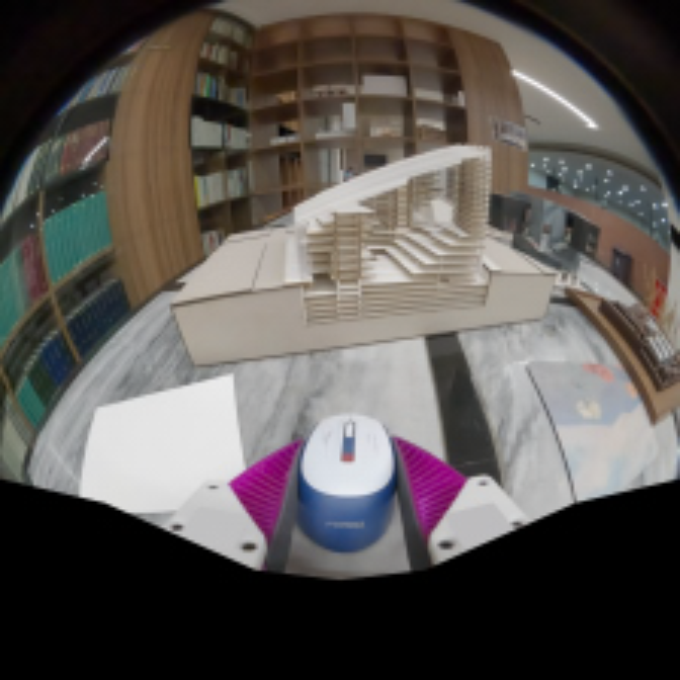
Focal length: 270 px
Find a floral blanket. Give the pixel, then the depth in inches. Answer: not in the image
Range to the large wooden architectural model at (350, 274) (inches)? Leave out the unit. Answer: 10.4
